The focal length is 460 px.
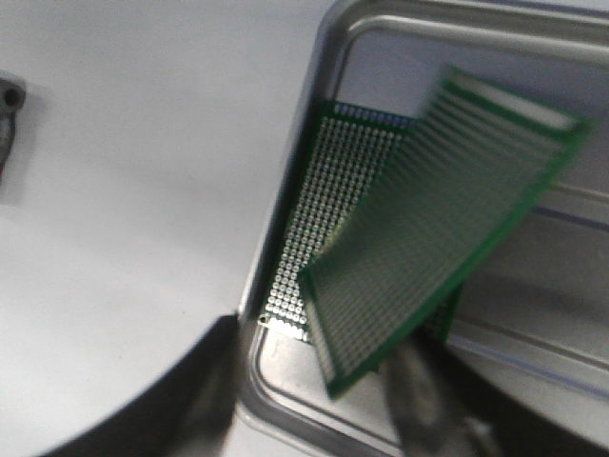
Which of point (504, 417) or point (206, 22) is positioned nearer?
point (504, 417)

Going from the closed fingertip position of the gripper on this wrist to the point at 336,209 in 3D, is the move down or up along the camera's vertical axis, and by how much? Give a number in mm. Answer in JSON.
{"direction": "up", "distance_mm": 35}

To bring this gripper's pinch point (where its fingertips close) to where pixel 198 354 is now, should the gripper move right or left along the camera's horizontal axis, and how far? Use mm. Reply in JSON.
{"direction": "left", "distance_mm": 22}

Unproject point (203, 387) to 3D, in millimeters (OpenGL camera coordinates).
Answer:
(-18, -29, -82)

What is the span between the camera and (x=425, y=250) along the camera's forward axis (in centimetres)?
11.8

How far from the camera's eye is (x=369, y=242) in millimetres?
132

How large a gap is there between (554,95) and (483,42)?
2.4 centimetres

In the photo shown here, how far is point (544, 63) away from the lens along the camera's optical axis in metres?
0.127

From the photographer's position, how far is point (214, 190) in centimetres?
15.8

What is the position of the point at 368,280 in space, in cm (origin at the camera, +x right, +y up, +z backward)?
(1.6, -1.7, -12.6)

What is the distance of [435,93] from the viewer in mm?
135

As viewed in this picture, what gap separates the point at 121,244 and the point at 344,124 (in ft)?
0.297

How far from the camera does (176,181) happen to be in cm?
16.3

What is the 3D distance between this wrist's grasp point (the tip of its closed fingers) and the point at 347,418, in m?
0.036

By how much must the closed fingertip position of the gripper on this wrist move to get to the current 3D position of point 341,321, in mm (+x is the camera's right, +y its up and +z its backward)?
(8, 4, -9)

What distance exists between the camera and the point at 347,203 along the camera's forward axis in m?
0.142

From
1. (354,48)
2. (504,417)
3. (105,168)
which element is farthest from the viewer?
(105,168)

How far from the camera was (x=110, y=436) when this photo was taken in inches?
2.67

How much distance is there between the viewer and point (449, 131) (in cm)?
13.0

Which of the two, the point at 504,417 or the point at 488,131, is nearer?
the point at 504,417

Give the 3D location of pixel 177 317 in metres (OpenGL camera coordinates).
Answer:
(-0.045, -0.034, -0.160)

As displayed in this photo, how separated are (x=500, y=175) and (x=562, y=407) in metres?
0.063

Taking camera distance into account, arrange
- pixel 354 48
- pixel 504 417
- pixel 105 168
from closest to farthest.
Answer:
1. pixel 504 417
2. pixel 354 48
3. pixel 105 168

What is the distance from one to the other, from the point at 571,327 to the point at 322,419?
7.4 centimetres

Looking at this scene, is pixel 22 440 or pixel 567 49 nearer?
pixel 567 49

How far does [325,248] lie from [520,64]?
75 mm

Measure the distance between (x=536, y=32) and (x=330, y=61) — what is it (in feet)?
0.189
